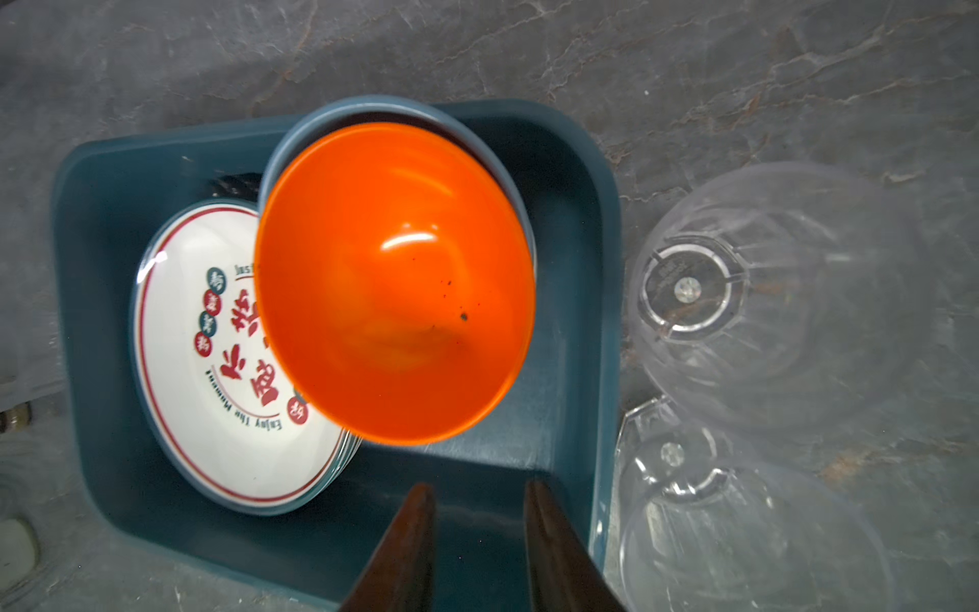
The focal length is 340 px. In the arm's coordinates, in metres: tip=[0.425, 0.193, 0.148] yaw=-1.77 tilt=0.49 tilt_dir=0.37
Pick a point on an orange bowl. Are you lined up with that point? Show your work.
Orange bowl: at (395, 269)
Where the gripper would land: (530, 375)
Gap right in the picture ~ -0.051 m
Gap up in the picture ~ 0.061 m
Picture right, in the arm's axes = (cos(yaw), sin(yaw)) = (cos(-1.77), sin(-1.77)) = (-0.198, -0.980)
Picture up, in the arm's axes = (-sin(yaw), cos(yaw)) = (0.980, -0.198)
Move = gap right * picture right + gap up * picture up = -0.051 * (-0.198, -0.980) + 0.061 * (0.980, -0.198) = (0.070, 0.038) m
New position = tip + move = (0.425, 0.193) + (0.070, 0.038) = (0.495, 0.231) m
Length of the move = sqrt(0.070**2 + 0.038**2) = 0.080 m
Lined up (within 0.02 m)? 0.080 >= 0.02, so no
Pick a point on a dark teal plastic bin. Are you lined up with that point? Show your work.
Dark teal plastic bin: at (127, 181)
Where the gripper would land: (530, 375)
Gap right in the picture ~ -0.263 m
Gap up in the picture ~ 0.119 m
Picture right, in the arm's axes = (cos(yaw), sin(yaw)) = (cos(-1.77), sin(-1.77)) = (-0.198, -0.980)
Picture up, in the arm's axes = (-sin(yaw), cos(yaw)) = (0.980, -0.198)
Move = gap right * picture right + gap up * picture up = -0.263 * (-0.198, -0.980) + 0.119 * (0.980, -0.198) = (0.169, 0.234) m
New position = tip + move = (0.425, 0.193) + (0.169, 0.234) = (0.594, 0.427) m
Length of the move = sqrt(0.169**2 + 0.234**2) = 0.289 m
Lined up (within 0.02 m)? 0.289 >= 0.02, so no
